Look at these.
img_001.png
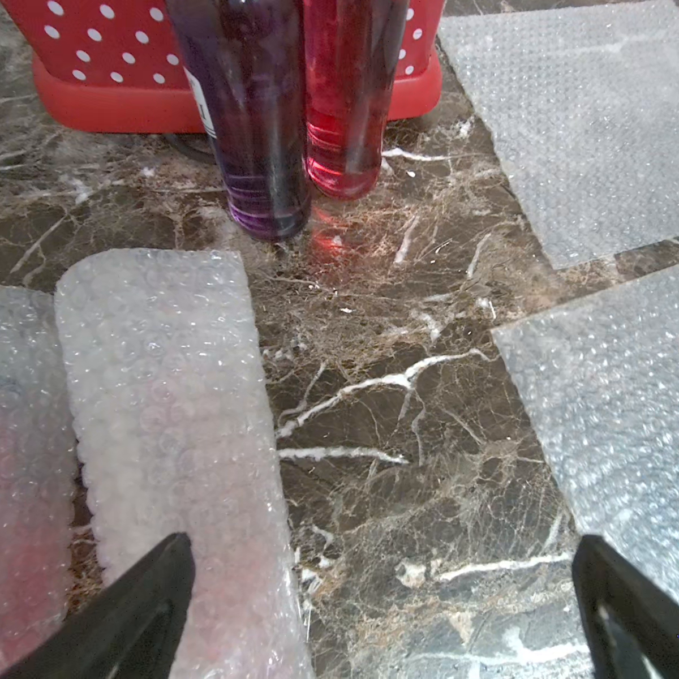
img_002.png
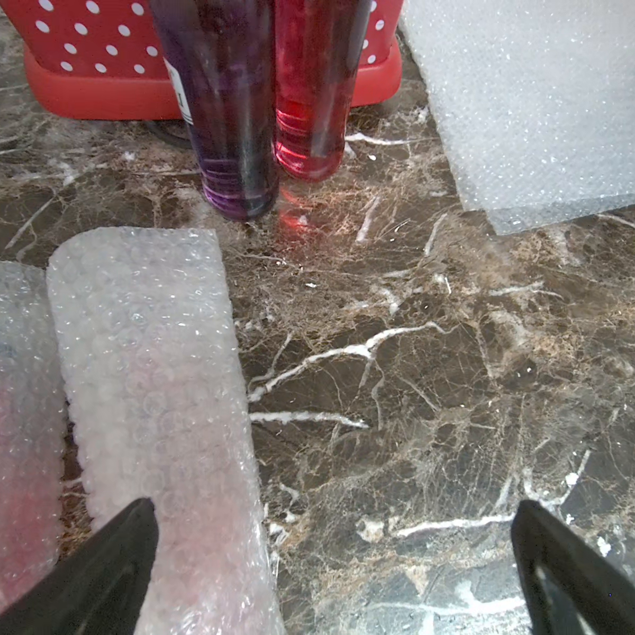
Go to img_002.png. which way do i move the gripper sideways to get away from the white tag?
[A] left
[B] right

B

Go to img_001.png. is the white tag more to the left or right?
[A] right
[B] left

B

